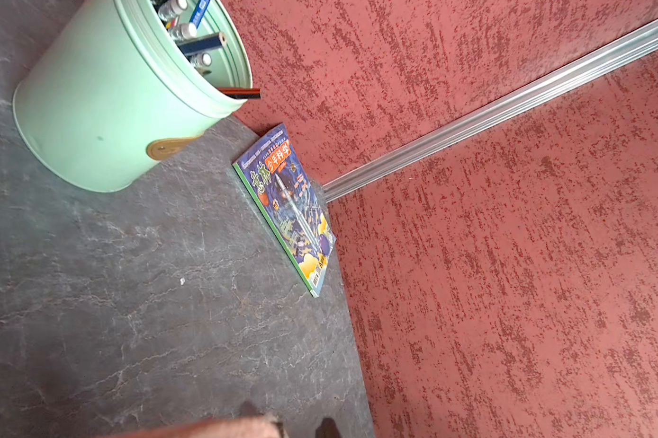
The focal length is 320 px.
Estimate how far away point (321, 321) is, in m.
0.583
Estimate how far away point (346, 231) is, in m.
0.825
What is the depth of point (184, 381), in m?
0.307
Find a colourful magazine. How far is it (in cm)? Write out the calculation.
Position in the image: (270, 170)
Edge pixels: (256, 142), (327, 260)
Span in the image = √((327 − 256)² + (260 − 142)²) = 138 px
Actual span ≈ 25.8 cm
Distance = focal length × actual span / span in the image = 320 × 25.8 / 138 = 59.8 cm
